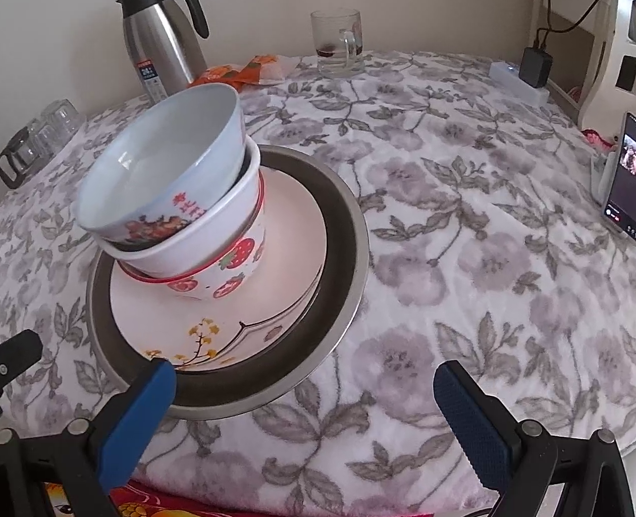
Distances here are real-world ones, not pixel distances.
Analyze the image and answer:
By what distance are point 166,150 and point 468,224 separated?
0.866 ft

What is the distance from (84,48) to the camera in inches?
17.64

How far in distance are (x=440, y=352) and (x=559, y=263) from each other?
159mm

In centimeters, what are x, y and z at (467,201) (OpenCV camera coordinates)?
(15.1, -5.8, 28.5)

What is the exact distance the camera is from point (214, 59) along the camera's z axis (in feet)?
1.806

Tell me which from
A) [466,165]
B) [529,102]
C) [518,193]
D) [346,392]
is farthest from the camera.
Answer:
[529,102]

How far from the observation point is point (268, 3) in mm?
456

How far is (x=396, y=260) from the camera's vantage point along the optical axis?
0.261m

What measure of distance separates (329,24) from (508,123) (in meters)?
0.304

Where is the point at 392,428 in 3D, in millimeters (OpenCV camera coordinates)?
(53, 118, 189)

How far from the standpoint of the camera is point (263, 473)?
6.98 inches

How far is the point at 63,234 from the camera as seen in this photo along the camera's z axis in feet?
1.141

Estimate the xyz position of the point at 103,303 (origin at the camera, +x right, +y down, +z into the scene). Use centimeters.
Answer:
(-17.0, 3.4, 20.3)

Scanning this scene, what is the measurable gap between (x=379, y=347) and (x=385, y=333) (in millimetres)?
12

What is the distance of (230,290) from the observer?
8.26 inches

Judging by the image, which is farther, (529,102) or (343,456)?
(529,102)

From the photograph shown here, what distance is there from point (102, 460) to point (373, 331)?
204 millimetres

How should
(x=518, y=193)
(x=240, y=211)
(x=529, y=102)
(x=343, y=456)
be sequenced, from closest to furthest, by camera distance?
(x=240, y=211) → (x=343, y=456) → (x=518, y=193) → (x=529, y=102)

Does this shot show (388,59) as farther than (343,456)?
Yes

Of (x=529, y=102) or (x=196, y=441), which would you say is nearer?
(x=196, y=441)

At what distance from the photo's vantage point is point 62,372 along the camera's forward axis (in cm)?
23.2

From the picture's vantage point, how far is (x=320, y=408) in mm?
203

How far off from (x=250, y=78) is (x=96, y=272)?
393mm
